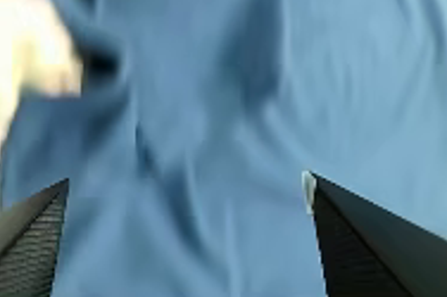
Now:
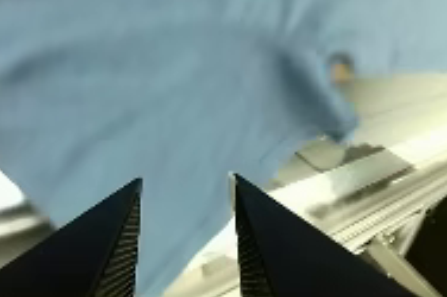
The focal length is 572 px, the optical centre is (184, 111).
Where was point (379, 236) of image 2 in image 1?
out of view
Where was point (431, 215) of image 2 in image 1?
out of view
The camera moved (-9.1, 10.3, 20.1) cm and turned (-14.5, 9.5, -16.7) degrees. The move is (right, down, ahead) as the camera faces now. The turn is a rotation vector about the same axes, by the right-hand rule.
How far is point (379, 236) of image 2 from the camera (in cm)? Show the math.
In image 1: out of view, so can't triangulate
Estimated depth ≈ 57.9 cm
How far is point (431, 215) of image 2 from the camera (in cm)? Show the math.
In image 1: out of view, so can't triangulate
Estimated depth ≈ 68.1 cm
